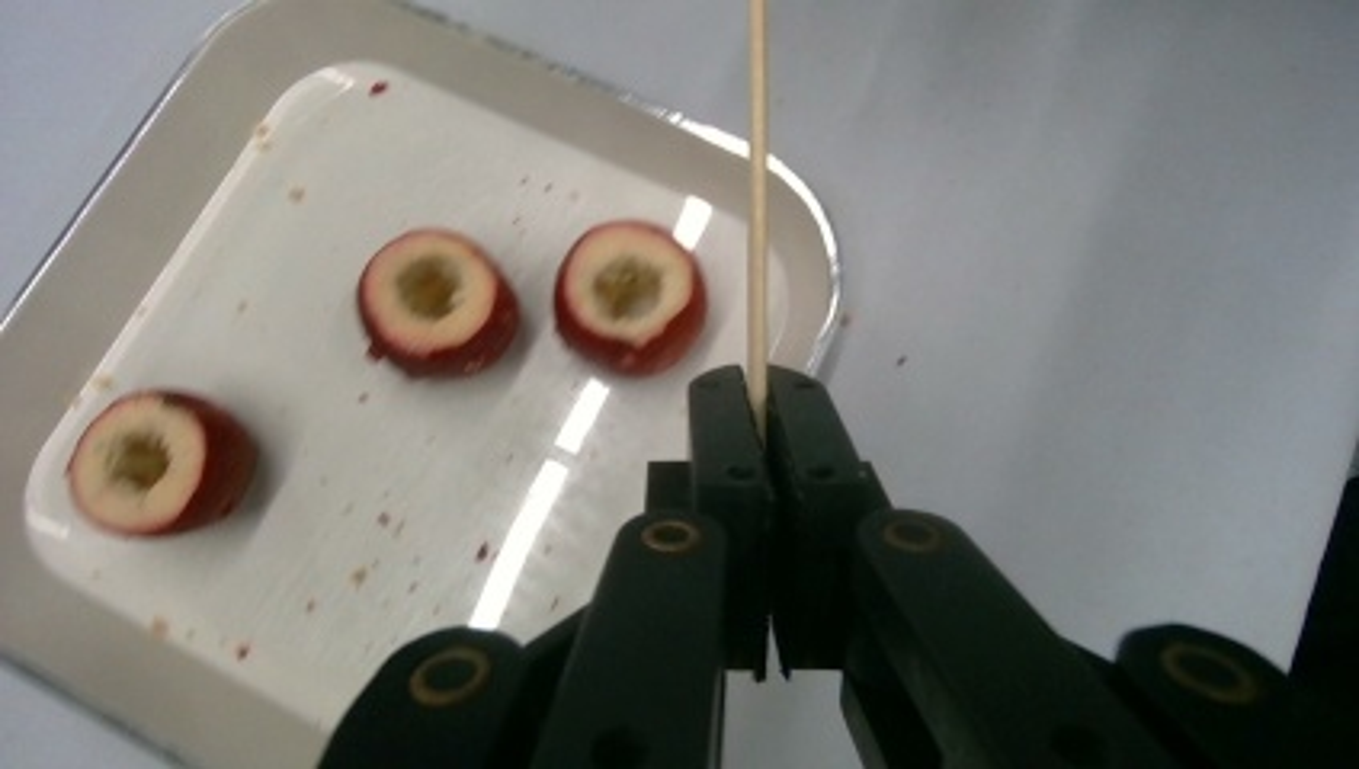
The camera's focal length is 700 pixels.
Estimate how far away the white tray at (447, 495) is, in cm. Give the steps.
Actual span ≈ 14.9 cm
Edge pixels: (135, 730), (545, 65)
Apparent span = √((545 - 135)² + (730 - 65)²) = 781 px
Distance = focal length · actual span / apparent span = 700 · 14.9 / 781 = 13.4 cm
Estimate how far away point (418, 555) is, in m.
0.14
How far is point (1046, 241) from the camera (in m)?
0.16
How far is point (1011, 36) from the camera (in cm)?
16.7
